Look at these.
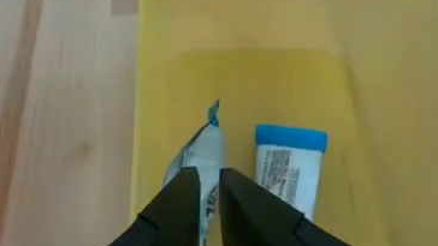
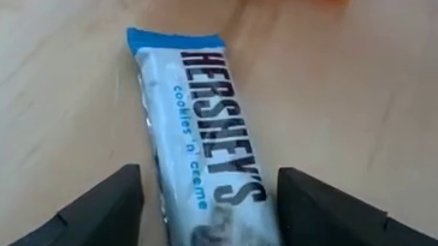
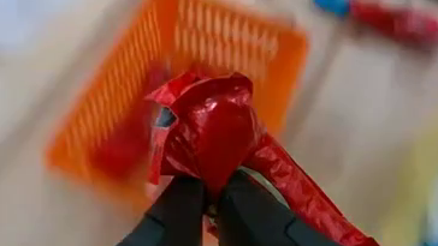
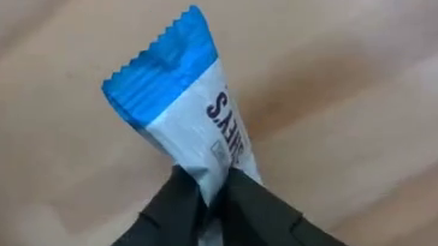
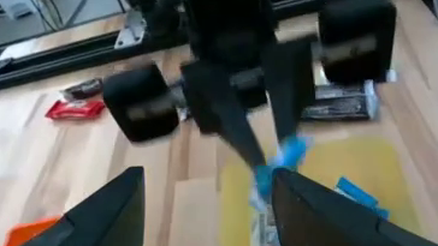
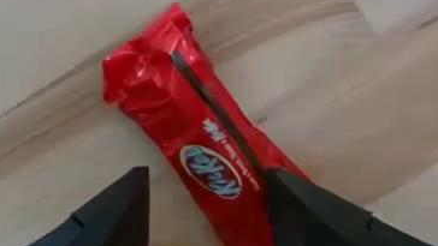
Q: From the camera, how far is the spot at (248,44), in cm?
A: approximately 12.9 cm
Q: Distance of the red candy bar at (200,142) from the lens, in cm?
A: approximately 11.4 cm
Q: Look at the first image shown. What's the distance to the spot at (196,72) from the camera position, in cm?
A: approximately 22.0 cm
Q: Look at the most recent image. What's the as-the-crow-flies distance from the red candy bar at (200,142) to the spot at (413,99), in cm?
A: approximately 7.1 cm
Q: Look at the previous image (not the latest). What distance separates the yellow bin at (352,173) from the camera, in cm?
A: approximately 32.8 cm
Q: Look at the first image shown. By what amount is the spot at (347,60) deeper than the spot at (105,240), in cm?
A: approximately 5.9 cm
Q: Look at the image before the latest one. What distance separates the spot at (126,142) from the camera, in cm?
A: approximately 48.0 cm
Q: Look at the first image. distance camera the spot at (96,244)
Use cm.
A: approximately 17.4 cm
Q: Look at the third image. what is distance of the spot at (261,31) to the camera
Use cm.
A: approximately 27.1 cm
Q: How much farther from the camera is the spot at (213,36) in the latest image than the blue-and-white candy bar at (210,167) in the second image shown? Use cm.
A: 3.0 cm
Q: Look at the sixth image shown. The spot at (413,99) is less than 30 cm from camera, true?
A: yes
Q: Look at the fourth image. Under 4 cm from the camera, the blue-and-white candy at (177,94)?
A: no
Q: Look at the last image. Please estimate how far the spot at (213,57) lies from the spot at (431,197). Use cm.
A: approximately 8.4 cm
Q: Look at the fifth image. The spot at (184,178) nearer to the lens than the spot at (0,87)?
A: yes
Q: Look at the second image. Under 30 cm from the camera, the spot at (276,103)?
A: yes
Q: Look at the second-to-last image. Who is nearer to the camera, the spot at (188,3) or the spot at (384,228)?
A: the spot at (384,228)
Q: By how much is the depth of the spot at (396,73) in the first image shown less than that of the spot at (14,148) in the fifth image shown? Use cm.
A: 33.1 cm
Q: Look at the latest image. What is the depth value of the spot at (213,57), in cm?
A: approximately 12.8 cm
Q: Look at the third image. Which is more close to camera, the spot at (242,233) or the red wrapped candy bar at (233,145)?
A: the spot at (242,233)
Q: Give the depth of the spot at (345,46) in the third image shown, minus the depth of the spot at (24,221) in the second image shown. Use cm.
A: 24.5 cm
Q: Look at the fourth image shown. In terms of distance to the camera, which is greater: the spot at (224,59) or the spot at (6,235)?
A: the spot at (6,235)
